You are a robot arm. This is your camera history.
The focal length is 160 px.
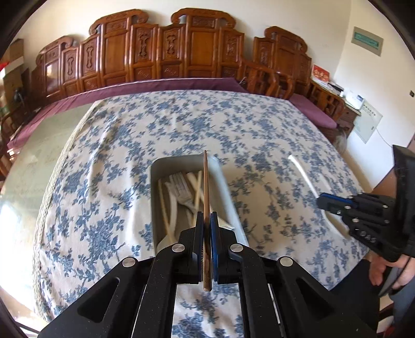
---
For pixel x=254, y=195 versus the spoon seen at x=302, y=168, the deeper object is the spoon seen at x=302, y=168.
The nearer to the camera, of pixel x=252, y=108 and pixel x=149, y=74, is pixel x=252, y=108.
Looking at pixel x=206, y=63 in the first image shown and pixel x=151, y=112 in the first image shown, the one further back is pixel x=206, y=63 in the first image shown.
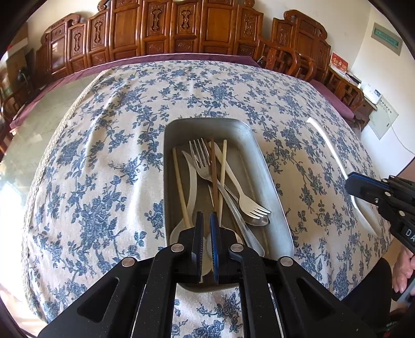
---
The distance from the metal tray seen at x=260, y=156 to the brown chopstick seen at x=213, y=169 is 6.3 cm.
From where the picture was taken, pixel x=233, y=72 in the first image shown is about 113.2 cm away.
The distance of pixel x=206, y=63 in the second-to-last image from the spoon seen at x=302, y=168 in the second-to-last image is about 113.7 cm.
